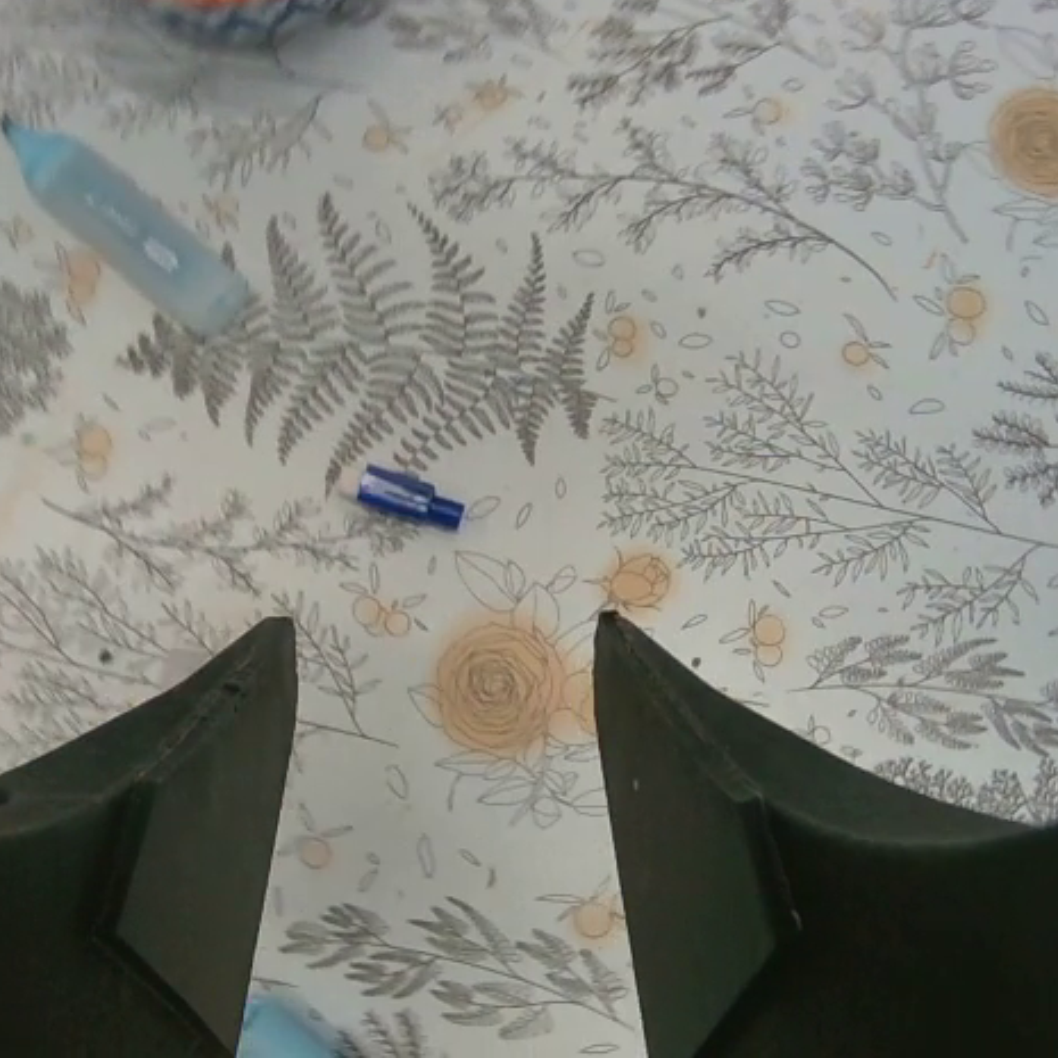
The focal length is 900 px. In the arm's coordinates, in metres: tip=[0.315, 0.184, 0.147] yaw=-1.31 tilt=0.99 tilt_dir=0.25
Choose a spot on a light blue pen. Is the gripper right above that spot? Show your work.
Light blue pen: pixel (76, 183)
Spot straight below the gripper: (443, 634)
Error right in the image ≈ -0.120 m
Error up in the image ≈ 0.144 m
Image right, in the arm's axes = (cos(yaw), sin(yaw)) = (cos(-1.31), sin(-1.31)) = (0.258, -0.966)
Image up, in the arm's axes = (-sin(yaw), cos(yaw)) = (0.966, 0.258)
Move = error right × image right + error up × image up = -0.120 × (0.258, -0.966) + 0.144 × (0.966, 0.258) = (0.108, 0.153) m
New position = tip + move = (0.315, 0.184) + (0.108, 0.153) = (0.423, 0.337) m
Distance to move = √(0.108² + 0.153²) = 0.187 m
Lined up (within 0.02 m)? 0.187 ≥ 0.02, so no
